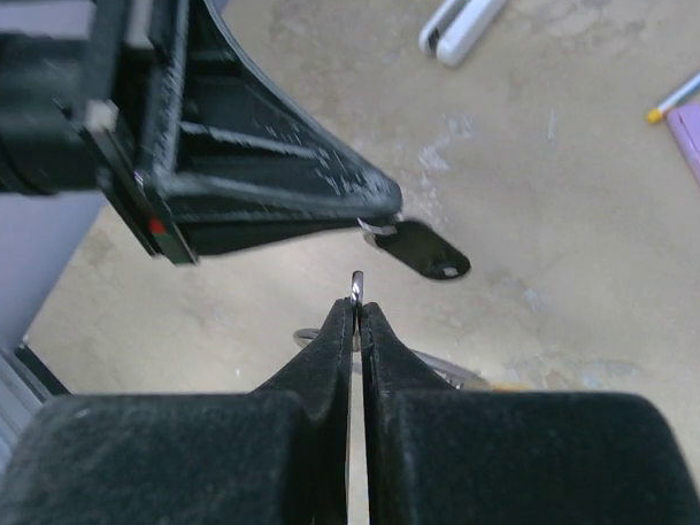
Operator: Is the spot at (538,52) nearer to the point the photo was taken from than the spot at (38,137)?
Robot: no
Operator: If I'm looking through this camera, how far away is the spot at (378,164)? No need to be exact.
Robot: Roughly 44 cm.
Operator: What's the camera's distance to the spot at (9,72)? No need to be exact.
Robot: It's roughly 15 cm from the lens.
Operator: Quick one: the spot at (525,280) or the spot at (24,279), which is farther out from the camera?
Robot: The spot at (24,279) is deeper.
